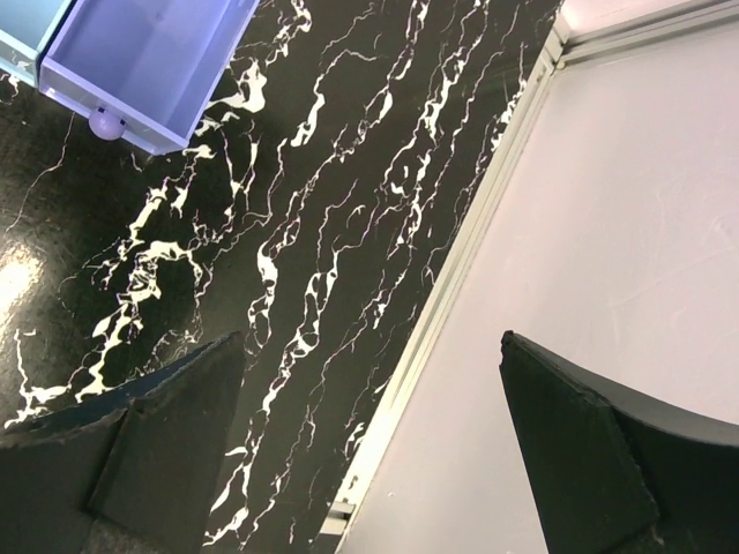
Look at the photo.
the light blue bin near <29, 22> distance (gripper tips) (mm) ... 292
end effector to the purple-blue bin near <136, 66> axial (mm) ... 224
required lateral move for the purple-blue bin near <136, 66> ... left
